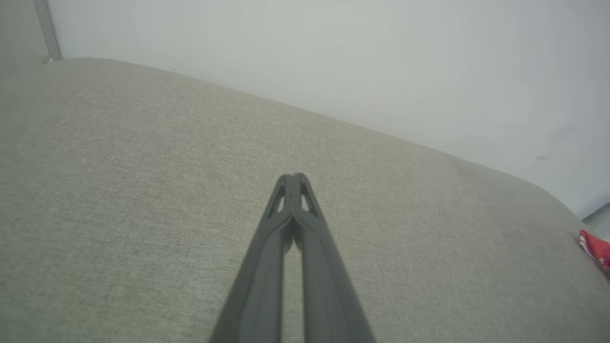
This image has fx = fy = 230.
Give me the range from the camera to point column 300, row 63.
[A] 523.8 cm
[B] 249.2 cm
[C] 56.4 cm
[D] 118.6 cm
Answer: C
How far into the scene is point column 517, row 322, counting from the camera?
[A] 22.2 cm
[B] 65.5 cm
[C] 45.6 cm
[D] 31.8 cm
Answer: A
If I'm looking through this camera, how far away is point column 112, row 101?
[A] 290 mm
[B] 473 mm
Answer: A
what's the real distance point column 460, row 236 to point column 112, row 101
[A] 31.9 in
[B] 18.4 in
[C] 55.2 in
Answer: B
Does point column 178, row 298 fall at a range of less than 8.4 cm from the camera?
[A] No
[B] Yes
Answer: A
